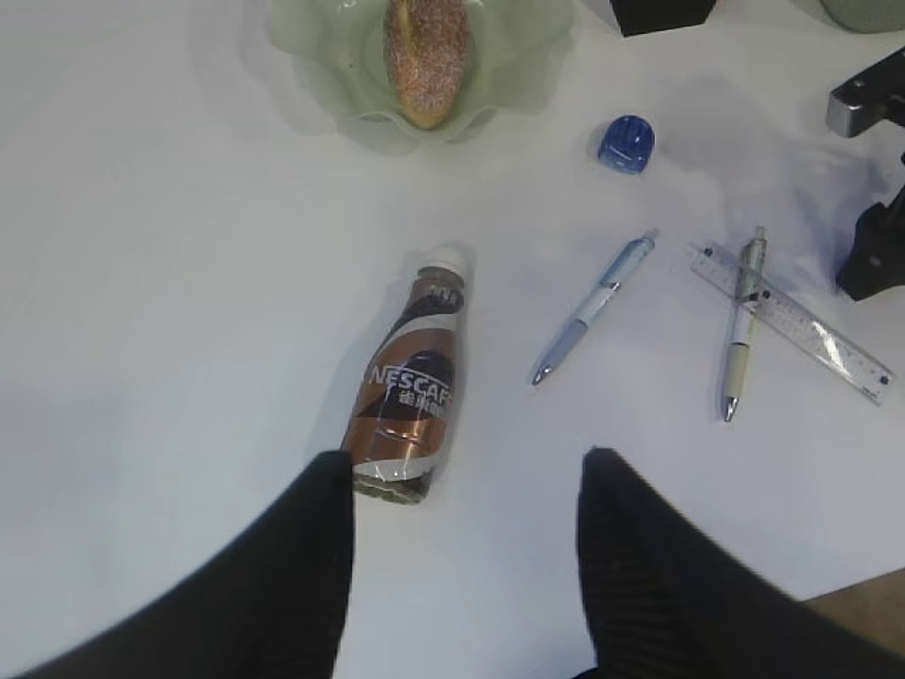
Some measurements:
How far is the bread displaced sideways from the gripper fingers (cm)?
Answer:
Left 2.4 cm.
Where is the bottle located at <400, 413> left-right relative to the gripper fingers, and how far (cm)?
Answer:
Left 3.5 cm.
Is the gripper currently to the right of the ruler, so that it must move left? Write 1 for yes and 0 for no.
Answer:
0
i need the depth for the ruler
Report lengths in cm.
Answer:
50.3 cm.
How much farther forward along the gripper's axis is the bread than the fingertips (cm)?
Answer:
41.9 cm.
